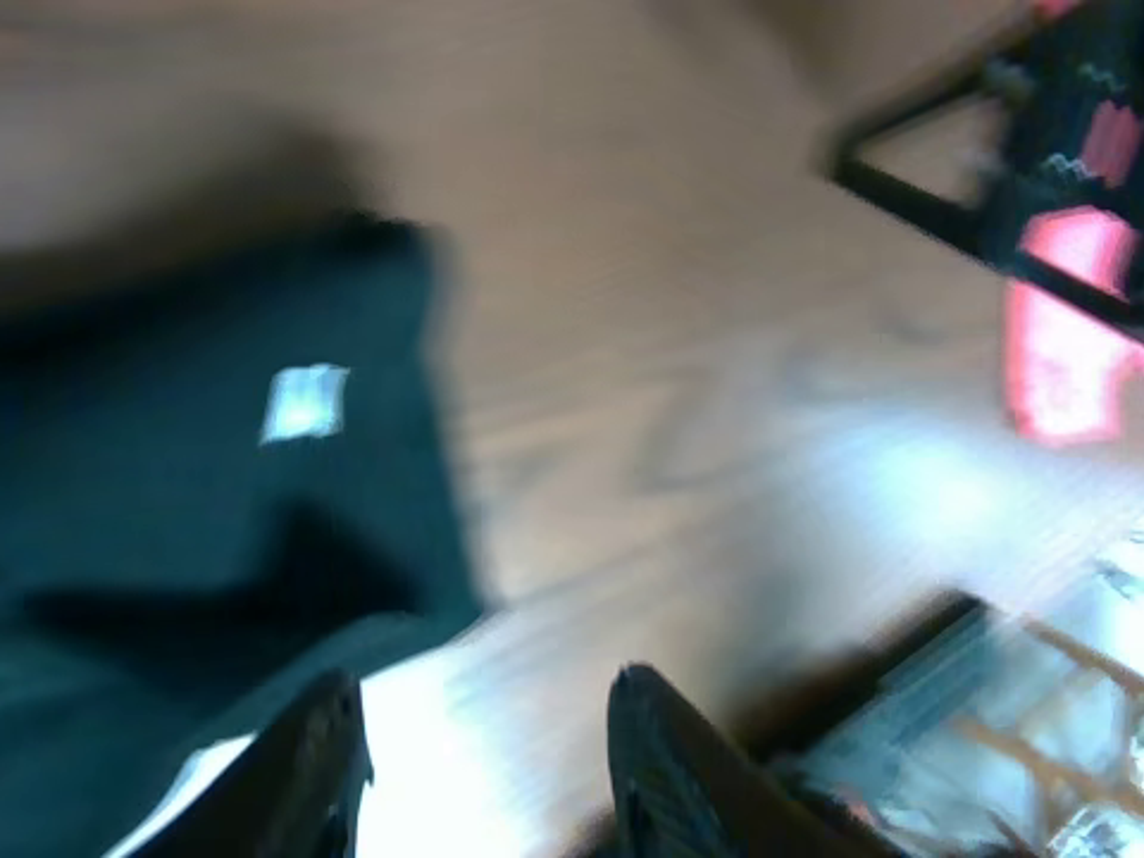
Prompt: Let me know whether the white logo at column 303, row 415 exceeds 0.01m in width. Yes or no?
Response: Yes

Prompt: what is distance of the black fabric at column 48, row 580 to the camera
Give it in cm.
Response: The black fabric at column 48, row 580 sits about 24.4cm away.

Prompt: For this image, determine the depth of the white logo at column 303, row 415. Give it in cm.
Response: Roughly 27.0cm from the viewpoint.

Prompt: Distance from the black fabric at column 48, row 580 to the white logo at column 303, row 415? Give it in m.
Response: approx 0.095m

